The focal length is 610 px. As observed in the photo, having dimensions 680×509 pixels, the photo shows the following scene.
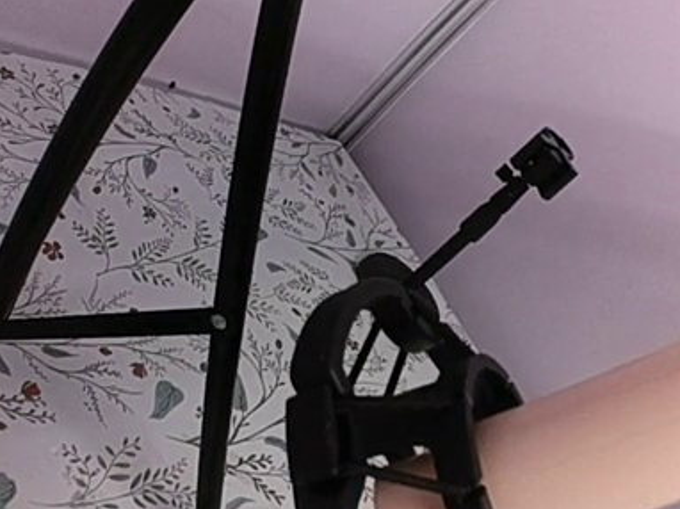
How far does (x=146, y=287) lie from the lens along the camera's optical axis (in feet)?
1.369

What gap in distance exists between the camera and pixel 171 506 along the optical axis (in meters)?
0.314

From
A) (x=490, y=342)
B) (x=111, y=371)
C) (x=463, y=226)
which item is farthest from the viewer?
(x=490, y=342)

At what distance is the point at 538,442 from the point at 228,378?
0.160 metres

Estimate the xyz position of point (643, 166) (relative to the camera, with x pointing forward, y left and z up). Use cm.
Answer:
(65.0, -35.6, 10.6)

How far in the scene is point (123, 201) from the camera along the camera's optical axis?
1.505 feet

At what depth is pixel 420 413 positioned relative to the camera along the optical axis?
11.2 cm

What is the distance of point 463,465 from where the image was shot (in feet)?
0.356

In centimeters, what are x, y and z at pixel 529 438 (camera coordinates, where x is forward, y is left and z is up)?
(11.2, -3.7, -3.6)

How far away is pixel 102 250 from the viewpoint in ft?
1.344

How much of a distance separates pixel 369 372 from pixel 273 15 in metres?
0.396

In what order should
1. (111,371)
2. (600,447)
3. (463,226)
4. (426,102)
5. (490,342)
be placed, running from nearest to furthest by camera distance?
(600,447) → (111,371) → (463,226) → (490,342) → (426,102)

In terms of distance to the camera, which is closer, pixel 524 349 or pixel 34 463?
pixel 34 463

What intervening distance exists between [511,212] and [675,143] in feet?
0.743

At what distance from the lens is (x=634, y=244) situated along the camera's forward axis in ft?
2.147

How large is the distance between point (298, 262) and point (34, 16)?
1.146 feet

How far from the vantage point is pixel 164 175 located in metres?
0.519

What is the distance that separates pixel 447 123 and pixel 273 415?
529 mm

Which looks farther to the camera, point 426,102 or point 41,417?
point 426,102

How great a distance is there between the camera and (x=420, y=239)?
82.9 cm

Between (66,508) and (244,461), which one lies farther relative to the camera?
(244,461)

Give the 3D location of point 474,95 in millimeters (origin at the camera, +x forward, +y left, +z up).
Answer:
(790, -181, 217)

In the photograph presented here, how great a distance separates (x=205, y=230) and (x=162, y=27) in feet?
1.042
